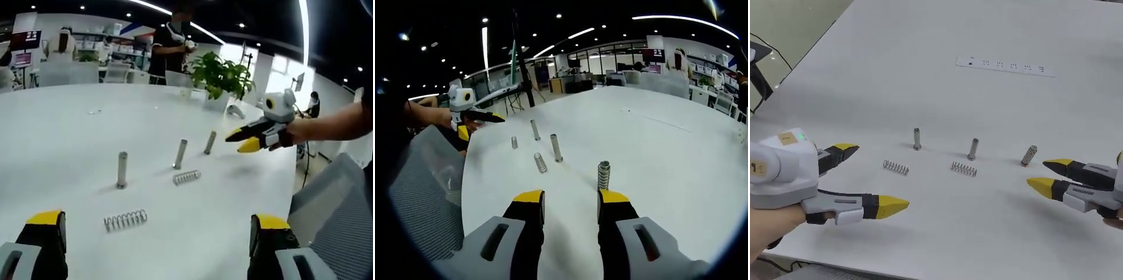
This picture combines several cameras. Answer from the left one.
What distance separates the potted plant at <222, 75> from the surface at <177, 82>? 2.6 ft
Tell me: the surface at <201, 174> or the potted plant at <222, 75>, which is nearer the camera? the surface at <201, 174>
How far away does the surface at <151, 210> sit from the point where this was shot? 0.6 ft
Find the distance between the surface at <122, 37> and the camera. 13.4 ft
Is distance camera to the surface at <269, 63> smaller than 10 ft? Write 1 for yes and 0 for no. 0
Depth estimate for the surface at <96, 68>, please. 3.2 ft
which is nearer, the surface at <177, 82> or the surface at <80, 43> the surface at <177, 82>
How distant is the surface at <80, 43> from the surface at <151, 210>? 17.1 ft
